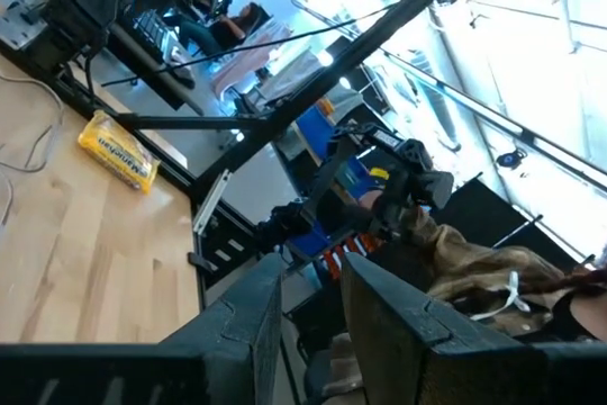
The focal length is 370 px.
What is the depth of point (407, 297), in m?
0.072
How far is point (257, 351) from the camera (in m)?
0.063
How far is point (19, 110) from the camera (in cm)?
51.1
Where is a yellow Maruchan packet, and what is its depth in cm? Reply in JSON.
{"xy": [108, 142], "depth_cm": 59.9}
